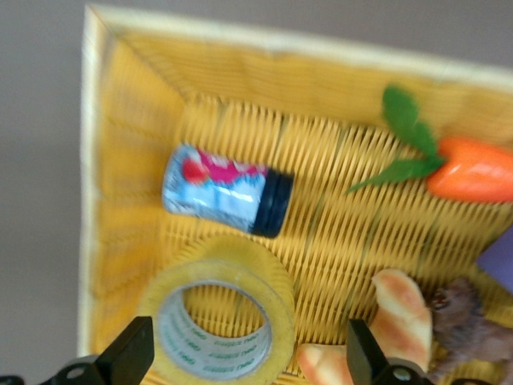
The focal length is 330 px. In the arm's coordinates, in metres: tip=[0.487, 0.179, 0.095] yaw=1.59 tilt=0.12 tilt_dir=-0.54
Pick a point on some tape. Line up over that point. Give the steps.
Tape: at (276, 300)
Spot straight below the gripper: (263, 276)
Gap right in the picture ≈ 0.009 m
Gap up in the picture ≈ -0.014 m
Picture right, in the arm's axes = (cos(yaw), sin(yaw)) = (cos(1.59), sin(1.59)) = (-0.019, 1.000)
Picture up, in the arm's axes = (-sin(yaw), cos(yaw)) = (-1.000, -0.019)
Move = gap right × picture right + gap up × picture up = 0.009 × (-0.019, 1.000) + (-0.014) × (-1.000, -0.019) = (0.014, 0.009) m
New position = tip + move = (0.487, 0.179) + (0.014, 0.009) = (0.501, 0.188) m
Distance to move = √(0.014² + 0.009²) = 0.017 m
Lined up already (within 0.02 m)? 0.017 < 0.02, so yes
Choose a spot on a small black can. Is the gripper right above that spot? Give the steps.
Small black can: at (225, 189)
Spot straight below the gripper: (263, 276)
Gap right in the picture ≈ -0.022 m
Gap up in the picture ≈ 0.059 m
Picture right, in the arm's axes = (cos(yaw), sin(yaw)) = (cos(1.59), sin(1.59)) = (-0.019, 1.000)
Picture up, in the arm's axes = (-sin(yaw), cos(yaw)) = (-1.000, -0.019)
Move = gap right × picture right + gap up × picture up = -0.022 × (-0.019, 1.000) + 0.059 × (-1.000, -0.019) = (-0.059, -0.023) m
New position = tip + move = (0.487, 0.179) + (-0.059, -0.023) = (0.428, 0.156) m
Distance to move = √((-0.059)² + (-0.023)²) = 0.063 m
Lined up (within 0.02 m)? 0.063 ≥ 0.02, so no
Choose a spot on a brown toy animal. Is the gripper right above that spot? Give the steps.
Brown toy animal: at (478, 335)
Spot straight below the gripper: (263, 276)
Gap right in the picture ≈ 0.154 m
Gap up in the picture ≈ -0.050 m
Picture right, in the arm's axes = (cos(yaw), sin(yaw)) = (cos(1.59), sin(1.59)) = (-0.019, 1.000)
Picture up, in the arm's axes = (-sin(yaw), cos(yaw)) = (-1.000, -0.019)
Move = gap right × picture right + gap up × picture up = 0.154 × (-0.019, 1.000) + (-0.050) × (-1.000, -0.019) = (0.047, 0.155) m
New position = tip + move = (0.487, 0.179) + (0.047, 0.155) = (0.534, 0.334) m
Distance to move = √(0.047² + 0.155²) = 0.162 m
Lined up (within 0.02 m)? 0.162 ≥ 0.02, so no
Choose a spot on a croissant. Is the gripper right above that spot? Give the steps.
Croissant: at (401, 316)
Spot straight below the gripper: (263, 276)
Gap right in the picture ≈ 0.098 m
Gap up in the picture ≈ -0.037 m
Picture right, in the arm's axes = (cos(yaw), sin(yaw)) = (cos(1.59), sin(1.59)) = (-0.019, 1.000)
Picture up, in the arm's axes = (-sin(yaw), cos(yaw)) = (-1.000, -0.019)
Move = gap right × picture right + gap up × picture up = 0.098 × (-0.019, 1.000) + (-0.037) × (-1.000, -0.019) = (0.035, 0.099) m
New position = tip + move = (0.487, 0.179) + (0.035, 0.099) = (0.522, 0.278) m
Distance to move = √(0.035² + 0.099²) = 0.105 m
Lined up (within 0.02 m)? 0.105 ≥ 0.02, so no
